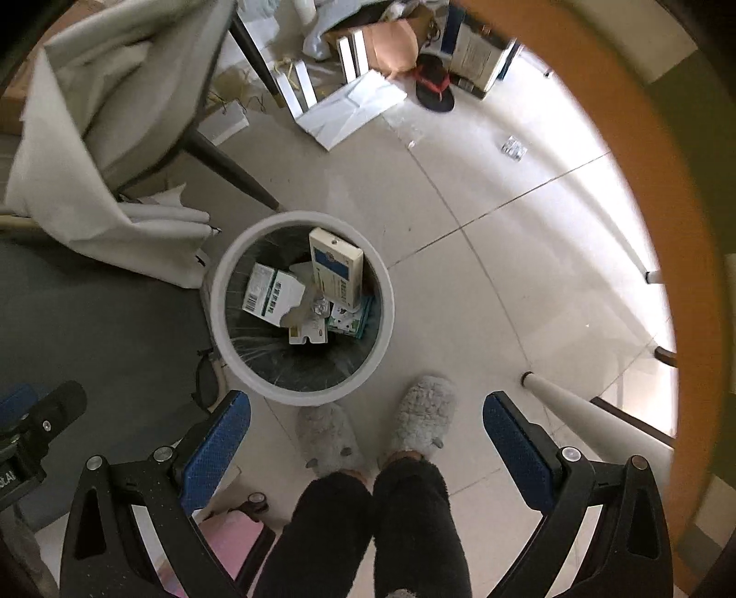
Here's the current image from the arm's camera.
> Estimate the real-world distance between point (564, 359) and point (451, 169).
54.8 cm
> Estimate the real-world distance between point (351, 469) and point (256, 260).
45.8 cm
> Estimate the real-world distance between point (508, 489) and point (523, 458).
79.0 cm
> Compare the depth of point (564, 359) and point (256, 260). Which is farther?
point (564, 359)
